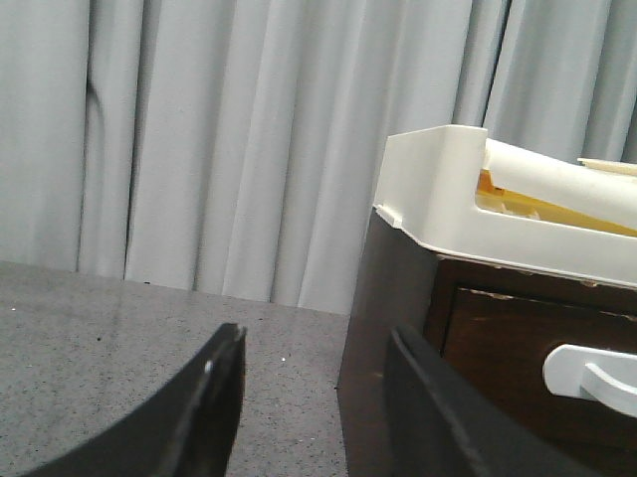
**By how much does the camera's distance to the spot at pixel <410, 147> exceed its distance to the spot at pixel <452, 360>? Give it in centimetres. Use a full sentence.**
The spot at pixel <410, 147> is farther from the camera than the spot at pixel <452, 360> by 9.7 cm.

